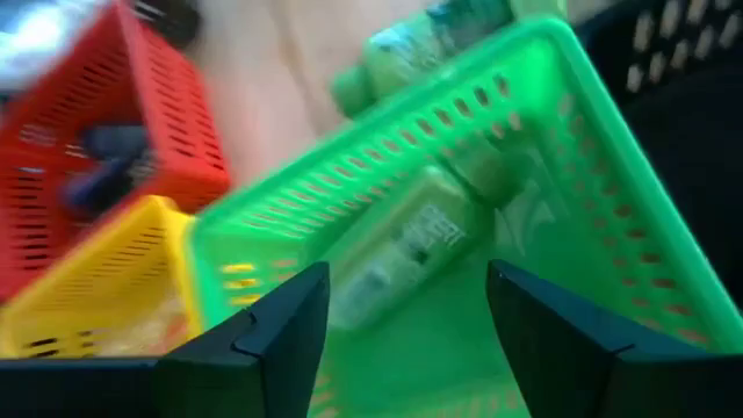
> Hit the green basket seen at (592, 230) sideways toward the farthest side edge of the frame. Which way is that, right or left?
left
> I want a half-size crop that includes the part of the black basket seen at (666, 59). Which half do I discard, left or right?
left
